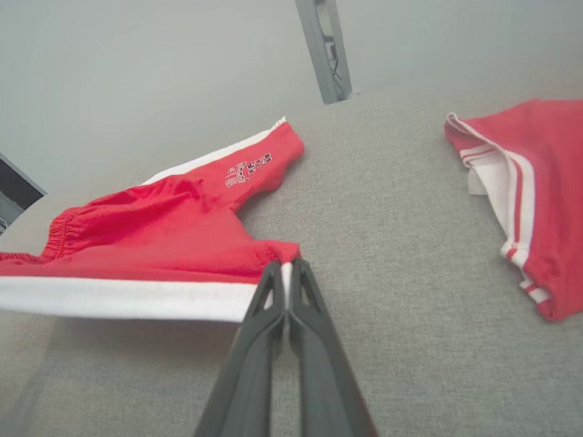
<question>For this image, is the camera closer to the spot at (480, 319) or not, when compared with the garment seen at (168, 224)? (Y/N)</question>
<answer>Y</answer>
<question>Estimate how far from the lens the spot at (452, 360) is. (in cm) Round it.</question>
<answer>About 17 cm.</answer>
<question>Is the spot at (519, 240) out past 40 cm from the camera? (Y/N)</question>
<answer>N</answer>
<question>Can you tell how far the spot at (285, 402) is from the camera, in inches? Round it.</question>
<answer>Roughly 7 in from the viewpoint.</answer>
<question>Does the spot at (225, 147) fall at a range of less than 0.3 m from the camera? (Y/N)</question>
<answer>N</answer>
